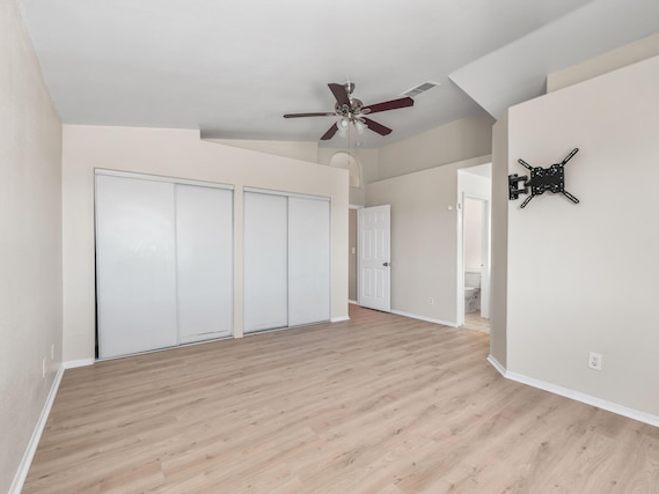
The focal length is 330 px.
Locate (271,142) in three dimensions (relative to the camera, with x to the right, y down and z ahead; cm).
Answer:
(-92, -167, 523)

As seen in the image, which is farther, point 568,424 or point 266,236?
point 266,236

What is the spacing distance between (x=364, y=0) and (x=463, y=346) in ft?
12.1

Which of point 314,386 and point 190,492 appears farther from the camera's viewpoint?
point 314,386

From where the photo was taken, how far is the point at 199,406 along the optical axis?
2570 mm

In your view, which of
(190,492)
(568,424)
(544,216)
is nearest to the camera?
(190,492)

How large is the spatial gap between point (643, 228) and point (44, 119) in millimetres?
4543

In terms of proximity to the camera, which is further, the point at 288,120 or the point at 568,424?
the point at 288,120

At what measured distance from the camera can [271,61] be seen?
2790mm

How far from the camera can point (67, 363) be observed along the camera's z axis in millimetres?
3401

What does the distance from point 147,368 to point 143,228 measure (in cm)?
153

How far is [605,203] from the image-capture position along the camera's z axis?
98.0 inches

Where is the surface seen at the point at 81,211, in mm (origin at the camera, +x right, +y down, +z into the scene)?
(-2588, -376, 3471)

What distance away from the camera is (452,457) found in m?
1.92

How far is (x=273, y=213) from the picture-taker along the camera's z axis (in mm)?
4736

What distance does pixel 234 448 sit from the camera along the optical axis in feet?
6.69

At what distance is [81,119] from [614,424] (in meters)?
5.30

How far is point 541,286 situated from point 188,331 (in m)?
3.91

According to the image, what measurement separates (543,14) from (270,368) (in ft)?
12.7

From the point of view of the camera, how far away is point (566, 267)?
2699 mm

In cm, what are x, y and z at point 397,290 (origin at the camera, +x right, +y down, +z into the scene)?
(125, 80, 587)

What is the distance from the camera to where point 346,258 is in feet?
18.2

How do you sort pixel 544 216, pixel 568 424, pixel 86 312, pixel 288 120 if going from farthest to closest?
pixel 288 120, pixel 86 312, pixel 544 216, pixel 568 424
